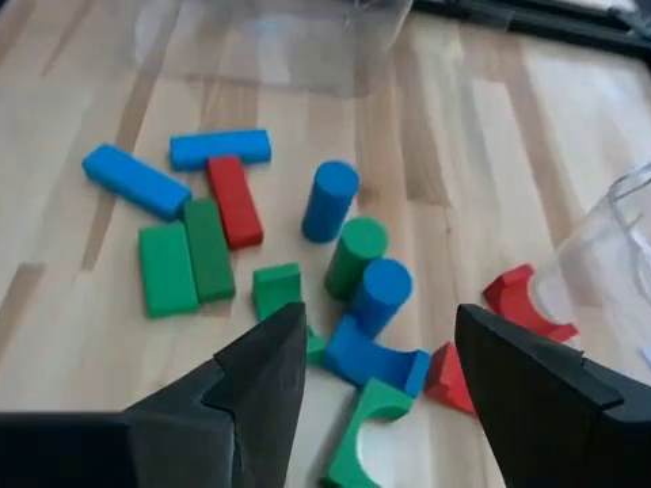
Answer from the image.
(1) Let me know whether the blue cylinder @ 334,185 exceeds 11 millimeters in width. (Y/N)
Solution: Y
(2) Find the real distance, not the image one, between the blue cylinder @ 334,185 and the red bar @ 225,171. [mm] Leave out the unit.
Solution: 94
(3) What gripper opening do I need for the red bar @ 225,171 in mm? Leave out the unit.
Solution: 24
